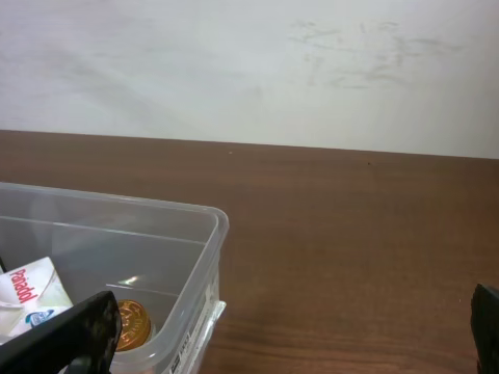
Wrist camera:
Input: how much further does the gripper need to advance to be level with the container @ (129, 245)
Reply in plain English.
Output: In the gripper's forward direction, the gap from the tips to the container @ (129, 245) measures 16.6 centimeters.
Input: Relative to my fingertips, how far to the side is the container @ (129, 245)? Reply in plain English.
Output: Relative to the jaws, the side-to-side position of the container @ (129, 245) is 13.0 centimeters to the left.
